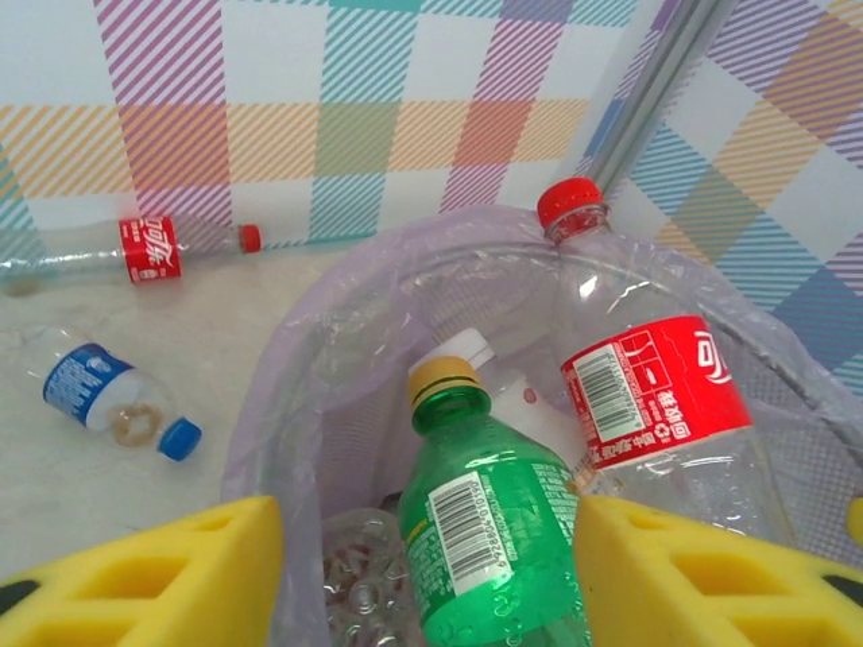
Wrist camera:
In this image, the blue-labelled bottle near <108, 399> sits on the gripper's left.
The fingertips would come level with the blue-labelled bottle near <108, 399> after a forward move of 267 millimeters.
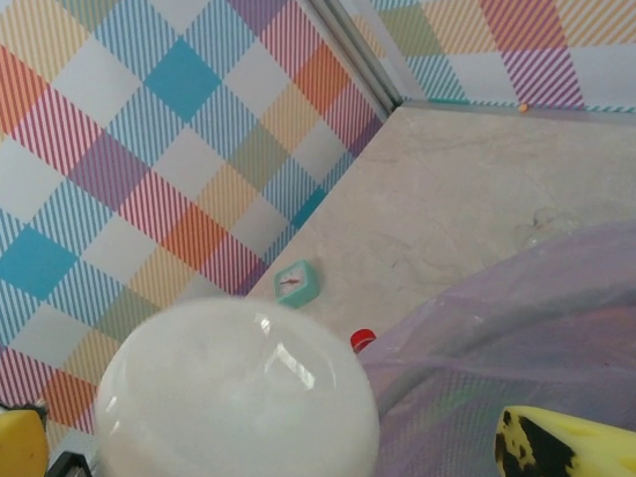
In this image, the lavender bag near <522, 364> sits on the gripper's right.
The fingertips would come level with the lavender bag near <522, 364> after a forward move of 71 millimeters.
